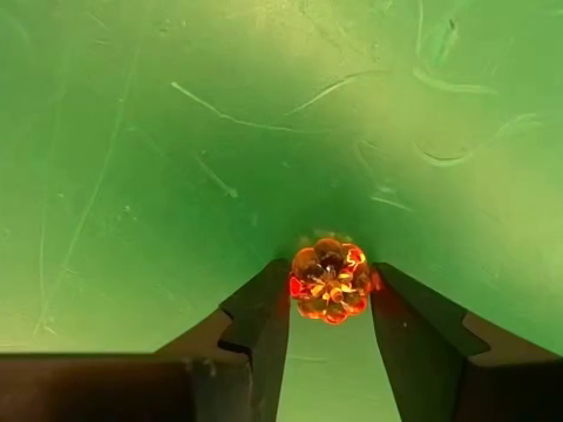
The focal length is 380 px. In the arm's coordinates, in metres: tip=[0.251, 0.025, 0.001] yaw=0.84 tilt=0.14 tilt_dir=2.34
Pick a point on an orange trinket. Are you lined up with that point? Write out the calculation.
Orange trinket: pixel (330, 280)
Spot straight below the gripper: (333, 277)
Offset right in the picture ≈ -0.003 m
Offset up in the picture ≈ 0.004 m
Picture right, in the arm's axes = (cos(yaw), sin(yaw)) = (cos(0.84), sin(0.84)) = (0.667, 0.745)
Picture up, in the arm's axes = (-sin(yaw), cos(yaw)) = (-0.745, 0.667)
Move = offset right × picture right + offset up × picture up = -0.003 × (0.667, 0.745) + 0.004 × (-0.745, 0.667) = (-0.005, 0.000) m
New position = tip + move = (0.251, 0.025) + (-0.005, 0.000) = (0.246, 0.025) m
Distance to move = √((-0.005)² + 0.000²) = 0.005 m
Lined up (within 0.02 m)? 0.005 < 0.02, so yes
